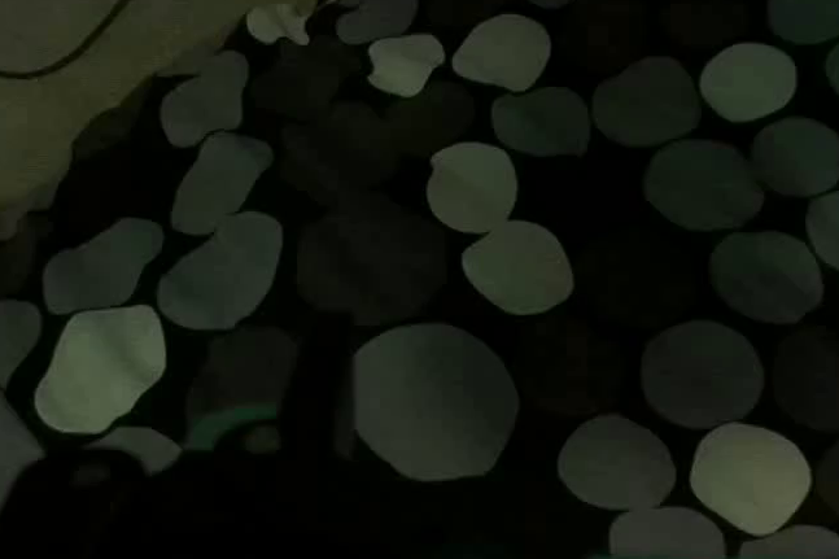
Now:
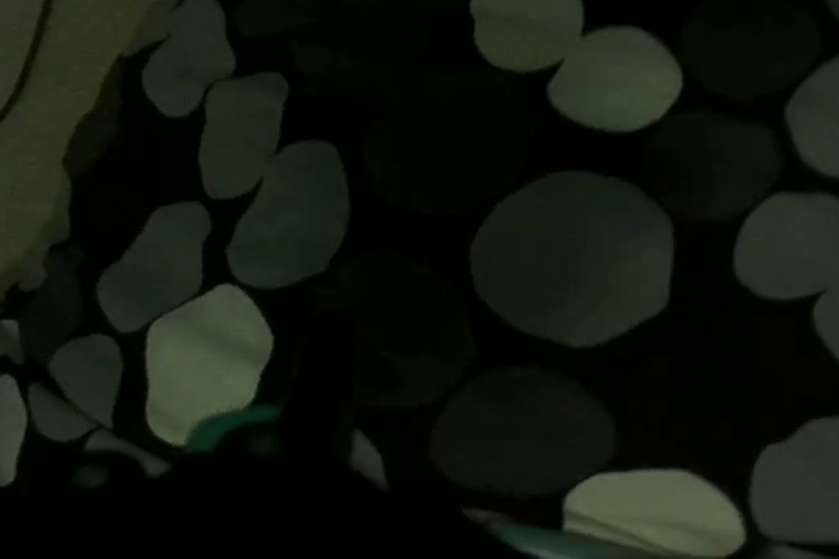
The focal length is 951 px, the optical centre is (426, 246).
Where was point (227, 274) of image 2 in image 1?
[152, 298]
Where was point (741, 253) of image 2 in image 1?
[570, 449]
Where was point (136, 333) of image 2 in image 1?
[60, 317]
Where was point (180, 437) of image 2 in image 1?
[58, 421]
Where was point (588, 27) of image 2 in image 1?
[514, 215]
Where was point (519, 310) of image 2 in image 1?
[372, 424]
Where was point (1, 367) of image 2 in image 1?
out of view
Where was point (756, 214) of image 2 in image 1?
[593, 421]
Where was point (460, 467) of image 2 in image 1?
hidden
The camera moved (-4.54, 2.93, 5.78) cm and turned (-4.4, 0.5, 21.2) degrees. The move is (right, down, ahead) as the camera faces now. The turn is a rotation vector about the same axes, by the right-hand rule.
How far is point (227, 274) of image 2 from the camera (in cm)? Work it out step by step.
Same point in image 1: (152, 298)
Lens distortion: small
Without the rotation = (152, 298) rotated by (4.4, -0.5, -21.2) degrees = (169, 323)
Disparity in x = 169 - 227 = -58 px
Pixels from centre = 169 - 426 = -257 px
Depth = (focal length · move right - pixels from centre · move ahead) / disparity = (951 · (-4.54) - (-257) · 5.78) / (-58) = (-4317.54 - (-1485.46)) / (-58) = -2832.08 / (-58) = 48.8 cm
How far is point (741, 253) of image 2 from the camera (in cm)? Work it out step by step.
Same point in image 1: (570, 449)
Lens distortion: small
Without the rotation = (570, 449) rotated by (4.4, -0.5, -21.2) degrees = (610, 312)
Disparity in x = 610 - 741 = -131 px
Pixels from centre = 610 - 426 = 184 px
Depth = (focal length · move right - pixels from centre · move ahead) / disparity = (951 · (-4.54) - 184 · 5.78) / (-131) = (-4317.54 - 1063.52) / (-131) = -5381.06 / (-131) = 41.1 cm
